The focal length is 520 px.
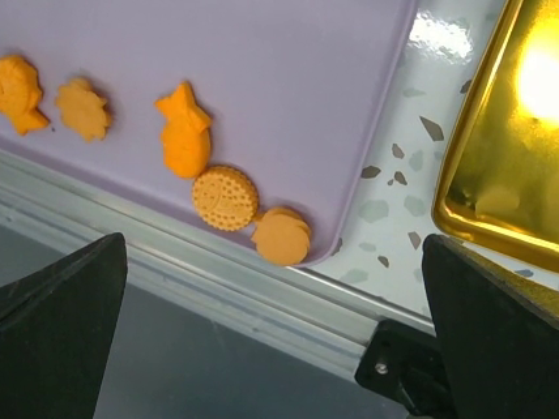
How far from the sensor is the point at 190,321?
1.463 ft

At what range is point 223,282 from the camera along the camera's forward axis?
0.408 metres

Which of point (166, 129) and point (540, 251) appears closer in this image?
point (540, 251)

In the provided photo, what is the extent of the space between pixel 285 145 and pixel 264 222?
0.055m

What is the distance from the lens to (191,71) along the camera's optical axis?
0.314 m

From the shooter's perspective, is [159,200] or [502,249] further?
[159,200]

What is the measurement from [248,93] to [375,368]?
0.225 m

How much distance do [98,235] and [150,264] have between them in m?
0.051

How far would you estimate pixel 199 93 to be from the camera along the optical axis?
0.321 metres

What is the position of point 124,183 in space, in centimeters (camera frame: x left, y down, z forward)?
(11.7, -2.0, 38.6)

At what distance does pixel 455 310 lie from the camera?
12.3cm

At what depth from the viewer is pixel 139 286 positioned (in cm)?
44.5

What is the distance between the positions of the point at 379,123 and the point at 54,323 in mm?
230

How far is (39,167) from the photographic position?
1.335 ft

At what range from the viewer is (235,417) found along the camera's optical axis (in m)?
0.495

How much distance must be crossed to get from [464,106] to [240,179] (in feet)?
0.480

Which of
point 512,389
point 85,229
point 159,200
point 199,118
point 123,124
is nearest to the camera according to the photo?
point 512,389

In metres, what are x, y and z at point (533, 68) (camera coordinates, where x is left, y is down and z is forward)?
(-0.125, -0.069, 0.248)

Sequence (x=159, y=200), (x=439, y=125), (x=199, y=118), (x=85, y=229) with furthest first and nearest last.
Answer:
(x=85, y=229)
(x=159, y=200)
(x=199, y=118)
(x=439, y=125)

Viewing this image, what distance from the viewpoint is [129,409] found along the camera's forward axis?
0.559 metres

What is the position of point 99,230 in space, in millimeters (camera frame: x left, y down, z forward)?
(149, 17, 426)

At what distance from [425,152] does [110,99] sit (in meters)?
0.211

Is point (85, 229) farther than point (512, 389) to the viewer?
Yes
